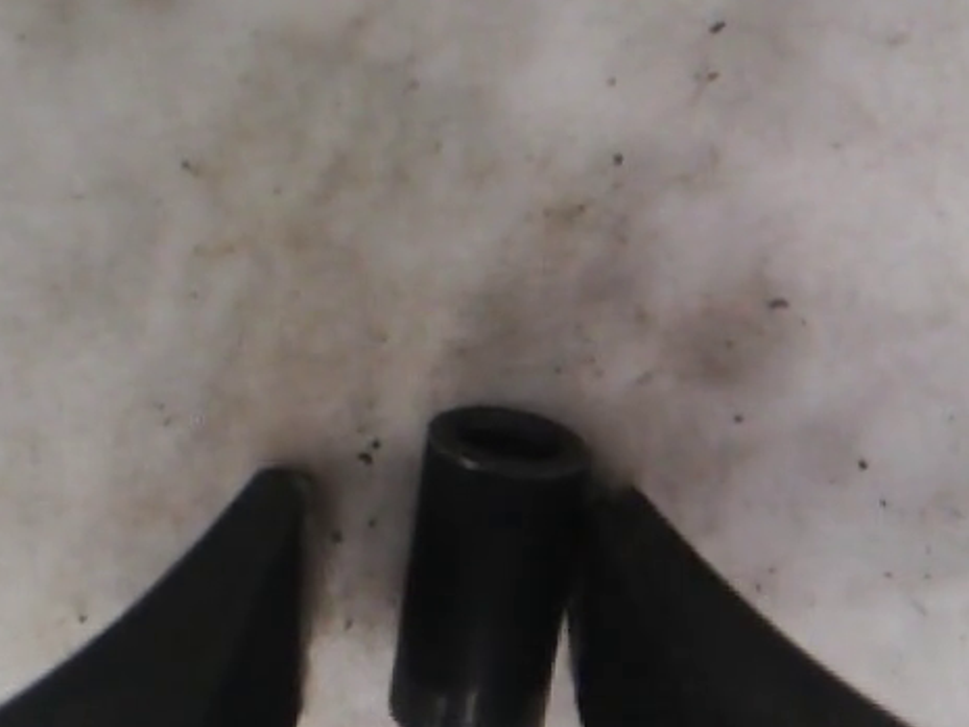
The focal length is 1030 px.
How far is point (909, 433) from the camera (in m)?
0.120
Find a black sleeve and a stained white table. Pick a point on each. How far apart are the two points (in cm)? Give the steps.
Black sleeve: at (489, 608), depth ≈ 10.7 cm
Stained white table: at (381, 107), depth ≈ 10.9 cm
Gap in the image plane ≈ 5.3 cm
Depth gap = 10.9 - 10.7 = 0.2 cm
Distance = √(gap in the image plane² + depth gap²) = √(5.3² + 0.2²) = 5.3 cm
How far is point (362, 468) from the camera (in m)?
0.119
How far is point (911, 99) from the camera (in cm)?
11.0
